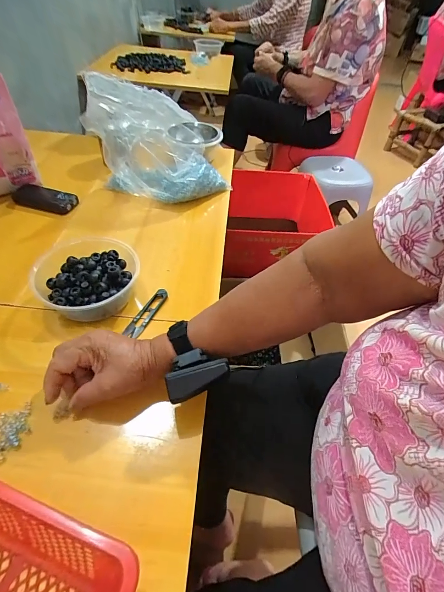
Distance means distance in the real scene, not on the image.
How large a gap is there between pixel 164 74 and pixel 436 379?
1416 mm

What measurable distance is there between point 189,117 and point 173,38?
129.8 cm

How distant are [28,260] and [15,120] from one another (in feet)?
0.853

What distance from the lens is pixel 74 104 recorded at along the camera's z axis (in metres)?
1.200

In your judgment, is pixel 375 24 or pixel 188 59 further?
pixel 188 59

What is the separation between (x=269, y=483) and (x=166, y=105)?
3.043ft

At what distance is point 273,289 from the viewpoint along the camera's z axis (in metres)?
0.328

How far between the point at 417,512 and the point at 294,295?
19.1 cm

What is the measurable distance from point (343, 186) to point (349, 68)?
409 mm

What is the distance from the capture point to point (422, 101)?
2.066m

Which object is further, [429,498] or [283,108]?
[283,108]

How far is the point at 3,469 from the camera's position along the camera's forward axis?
317mm

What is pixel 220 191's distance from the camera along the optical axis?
0.682m

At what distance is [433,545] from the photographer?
0.175 metres

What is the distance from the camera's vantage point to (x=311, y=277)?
31.3cm

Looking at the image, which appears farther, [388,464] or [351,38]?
[351,38]

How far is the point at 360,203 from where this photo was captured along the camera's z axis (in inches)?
49.31

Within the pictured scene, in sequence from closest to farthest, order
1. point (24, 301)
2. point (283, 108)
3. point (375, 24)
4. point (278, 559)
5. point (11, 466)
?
point (11, 466)
point (24, 301)
point (278, 559)
point (375, 24)
point (283, 108)

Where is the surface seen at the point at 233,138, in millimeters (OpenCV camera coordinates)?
(53, -712, 1399)

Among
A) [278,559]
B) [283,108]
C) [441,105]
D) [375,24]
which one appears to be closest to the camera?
[278,559]

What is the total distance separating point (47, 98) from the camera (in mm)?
1135

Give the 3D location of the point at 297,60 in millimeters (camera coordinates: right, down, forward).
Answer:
(301, -947, 1247)

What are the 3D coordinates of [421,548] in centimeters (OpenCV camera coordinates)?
(11.7, 14.8, 18.2)
